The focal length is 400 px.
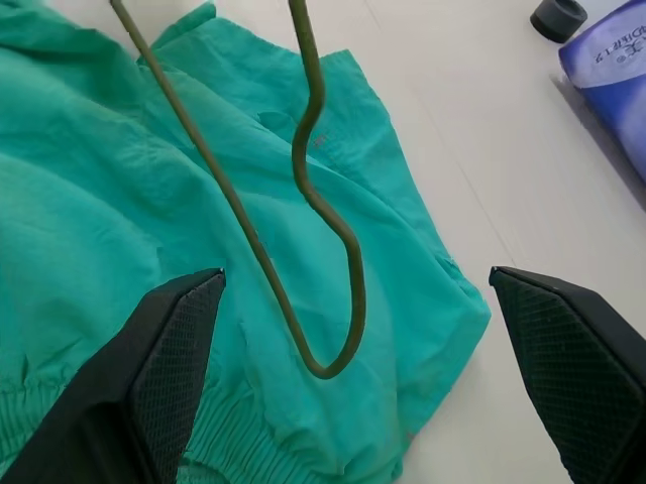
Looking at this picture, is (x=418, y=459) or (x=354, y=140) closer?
(x=418, y=459)

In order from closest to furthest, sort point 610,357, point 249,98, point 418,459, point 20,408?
point 610,357 < point 20,408 < point 418,459 < point 249,98

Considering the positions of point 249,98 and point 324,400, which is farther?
point 249,98

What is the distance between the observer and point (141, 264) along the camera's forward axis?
0.155 m

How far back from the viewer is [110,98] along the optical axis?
22.4cm

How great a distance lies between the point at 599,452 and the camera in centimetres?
6.3

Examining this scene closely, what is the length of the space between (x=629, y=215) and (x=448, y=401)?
1.050 feet

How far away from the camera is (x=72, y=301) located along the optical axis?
136mm

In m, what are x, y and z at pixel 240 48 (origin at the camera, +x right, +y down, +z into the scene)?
(-0.057, -0.139, 0.284)

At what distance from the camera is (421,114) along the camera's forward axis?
0.349 m

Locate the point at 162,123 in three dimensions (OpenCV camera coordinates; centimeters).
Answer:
(-8.9, -6.7, 22.4)

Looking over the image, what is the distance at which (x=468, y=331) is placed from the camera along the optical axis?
0.702 ft

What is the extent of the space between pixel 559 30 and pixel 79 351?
64.4cm

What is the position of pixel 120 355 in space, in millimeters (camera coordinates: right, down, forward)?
(-32, 18, 63)

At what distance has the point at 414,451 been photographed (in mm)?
198

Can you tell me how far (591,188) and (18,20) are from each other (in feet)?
1.566

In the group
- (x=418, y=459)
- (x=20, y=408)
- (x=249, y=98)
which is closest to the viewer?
(x=20, y=408)

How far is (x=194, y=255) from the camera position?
0.586 feet

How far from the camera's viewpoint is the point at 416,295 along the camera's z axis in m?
0.222

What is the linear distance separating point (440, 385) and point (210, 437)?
119mm

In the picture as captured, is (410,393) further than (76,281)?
Yes

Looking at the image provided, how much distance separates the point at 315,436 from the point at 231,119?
0.174 metres

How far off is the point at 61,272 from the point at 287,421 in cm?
9.7
